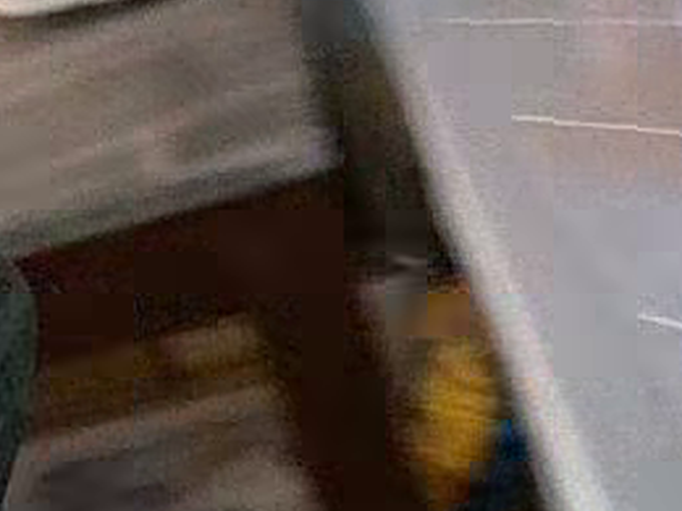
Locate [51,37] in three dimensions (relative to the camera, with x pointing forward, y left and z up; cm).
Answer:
(78.5, 21.6, 16.3)

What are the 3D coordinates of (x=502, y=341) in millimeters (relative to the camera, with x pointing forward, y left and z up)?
(313, -47, -25)

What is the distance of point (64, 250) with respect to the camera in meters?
0.48

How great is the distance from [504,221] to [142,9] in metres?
0.50

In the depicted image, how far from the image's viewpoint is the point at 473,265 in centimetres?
35.5

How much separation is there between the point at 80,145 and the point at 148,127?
0.120 feet

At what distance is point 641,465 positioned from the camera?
238mm

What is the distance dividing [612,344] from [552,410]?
0.03 meters

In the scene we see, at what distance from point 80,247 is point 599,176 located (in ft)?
0.79

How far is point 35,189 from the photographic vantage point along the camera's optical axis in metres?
0.50

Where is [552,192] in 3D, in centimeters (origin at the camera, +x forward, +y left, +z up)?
(36.4, -7.2, 2.2)

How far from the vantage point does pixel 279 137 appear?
1.558 feet

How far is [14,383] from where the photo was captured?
9.4 centimetres

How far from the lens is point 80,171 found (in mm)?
505

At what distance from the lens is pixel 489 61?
497 millimetres

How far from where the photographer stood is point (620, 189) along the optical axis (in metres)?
0.35
